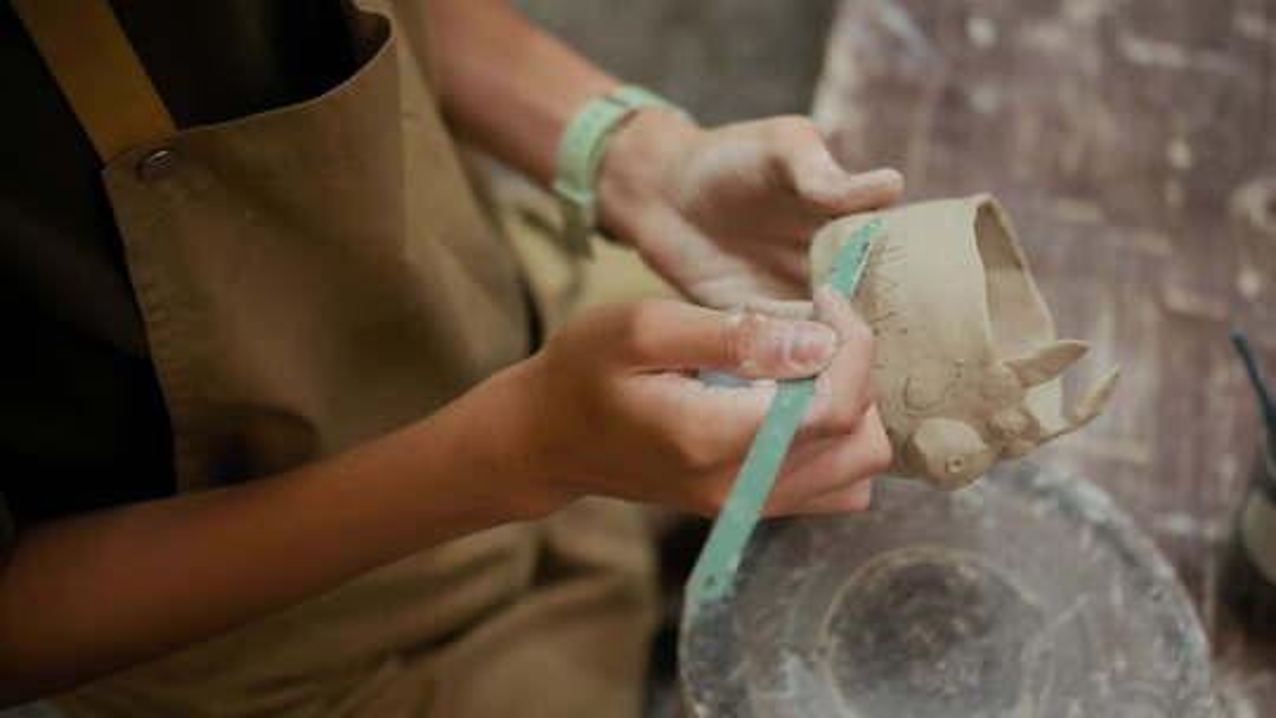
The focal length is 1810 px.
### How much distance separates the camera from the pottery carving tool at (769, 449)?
Roughly 593 mm.

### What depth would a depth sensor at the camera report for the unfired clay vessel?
Close to 667 mm.

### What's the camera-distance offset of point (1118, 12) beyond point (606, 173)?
I'd say 130 mm.

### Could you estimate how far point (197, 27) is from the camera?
Point (197, 27) sits about 630 mm away.

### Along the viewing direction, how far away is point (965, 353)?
It's about 668 mm away.

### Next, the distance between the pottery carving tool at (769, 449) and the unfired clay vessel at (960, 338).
It's about 113 mm.

